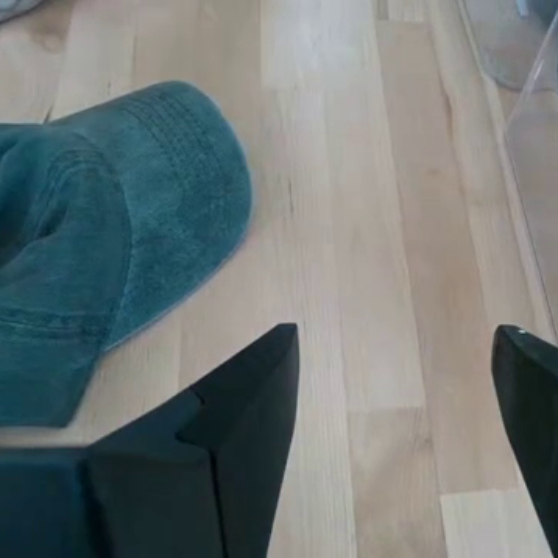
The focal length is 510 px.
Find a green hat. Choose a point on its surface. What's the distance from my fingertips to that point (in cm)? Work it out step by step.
Where the fingertips would meet: at (393, 362), depth ≈ 10.9 cm
Green hat: at (50, 231), depth ≈ 26.8 cm
Ahead = object depth − fingertip depth = 26.8 − 10.9 = 15.9 cm
Right of the fingertips ≈ -16.7 cm
Down from the fingertips ≈ -4.2 cm
Total distance = √(ahead² + right² + down²) = √(15.9² + (-16.7)² + (-4.2)²) = 23.4 cm
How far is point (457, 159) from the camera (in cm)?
37.3
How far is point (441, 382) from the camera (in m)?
0.30
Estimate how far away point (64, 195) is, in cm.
26.9
